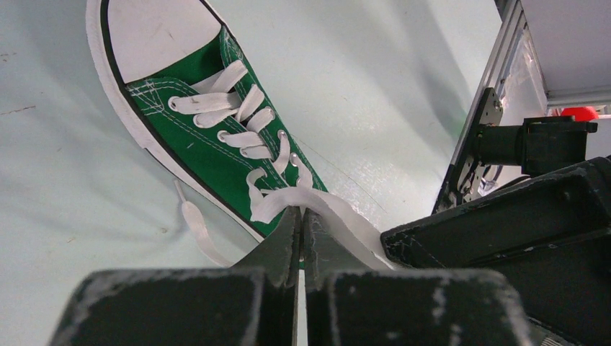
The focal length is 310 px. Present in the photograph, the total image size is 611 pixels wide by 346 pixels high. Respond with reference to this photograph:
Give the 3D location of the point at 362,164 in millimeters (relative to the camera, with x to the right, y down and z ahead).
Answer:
(61, -10, 350)

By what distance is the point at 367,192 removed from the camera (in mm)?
360

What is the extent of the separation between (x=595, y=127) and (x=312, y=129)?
1.141ft

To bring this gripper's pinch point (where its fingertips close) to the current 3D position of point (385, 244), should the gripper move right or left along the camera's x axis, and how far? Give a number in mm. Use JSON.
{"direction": "right", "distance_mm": 38}

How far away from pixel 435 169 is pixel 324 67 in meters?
0.242

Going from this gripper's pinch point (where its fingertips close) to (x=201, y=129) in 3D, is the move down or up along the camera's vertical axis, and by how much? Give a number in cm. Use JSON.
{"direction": "up", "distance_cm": 4.5}

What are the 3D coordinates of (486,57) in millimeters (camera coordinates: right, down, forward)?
(307, -200, 527)

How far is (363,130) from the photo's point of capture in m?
0.348

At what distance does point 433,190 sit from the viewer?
0.449 m

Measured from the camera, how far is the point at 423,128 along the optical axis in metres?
0.422

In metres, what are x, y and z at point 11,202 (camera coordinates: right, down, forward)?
(-0.166, 0.016, 0.172)

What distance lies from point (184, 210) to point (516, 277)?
0.678ft

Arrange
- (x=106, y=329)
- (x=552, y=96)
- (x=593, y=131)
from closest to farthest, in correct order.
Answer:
(x=106, y=329) → (x=593, y=131) → (x=552, y=96)

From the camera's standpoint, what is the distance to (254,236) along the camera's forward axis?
26.5cm

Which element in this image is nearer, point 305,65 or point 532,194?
point 532,194

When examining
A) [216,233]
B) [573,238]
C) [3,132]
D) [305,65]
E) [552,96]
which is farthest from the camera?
[552,96]

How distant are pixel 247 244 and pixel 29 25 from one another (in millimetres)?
201

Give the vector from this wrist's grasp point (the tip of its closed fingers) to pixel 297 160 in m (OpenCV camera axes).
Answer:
(-0.005, -0.027, 0.063)

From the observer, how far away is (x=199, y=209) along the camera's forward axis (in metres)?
0.239

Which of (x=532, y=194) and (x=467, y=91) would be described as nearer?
(x=532, y=194)

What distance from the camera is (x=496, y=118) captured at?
53.8 centimetres

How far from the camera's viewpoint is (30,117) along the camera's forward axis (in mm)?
174

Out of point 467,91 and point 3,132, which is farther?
point 467,91

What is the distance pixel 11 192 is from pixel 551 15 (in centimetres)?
81.5

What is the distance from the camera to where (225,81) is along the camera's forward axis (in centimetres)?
18.9

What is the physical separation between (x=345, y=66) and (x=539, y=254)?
0.255 m

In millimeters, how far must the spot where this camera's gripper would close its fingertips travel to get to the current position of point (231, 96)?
89
